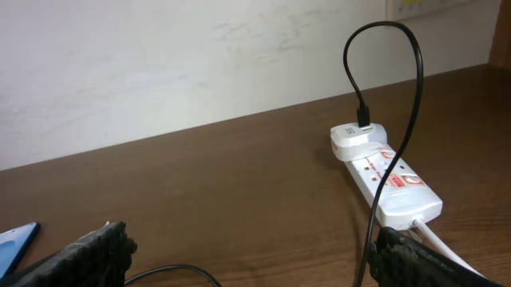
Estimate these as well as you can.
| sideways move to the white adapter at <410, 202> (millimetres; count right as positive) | 166 |
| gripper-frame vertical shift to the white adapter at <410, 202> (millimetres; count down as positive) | 100 |
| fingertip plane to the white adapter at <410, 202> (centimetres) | 15 |
